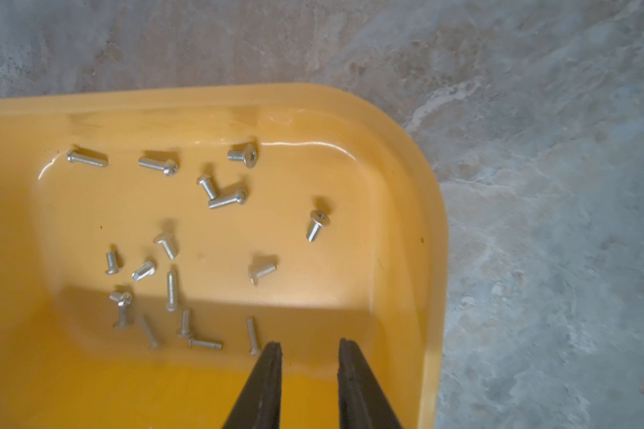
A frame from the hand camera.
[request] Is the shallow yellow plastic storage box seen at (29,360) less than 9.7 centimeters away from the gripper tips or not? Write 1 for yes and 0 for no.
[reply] 0
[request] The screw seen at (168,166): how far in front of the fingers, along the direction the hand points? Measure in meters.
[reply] Approximately 0.086 meters.
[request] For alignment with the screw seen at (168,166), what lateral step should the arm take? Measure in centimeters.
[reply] Just about 8.2 centimeters left.
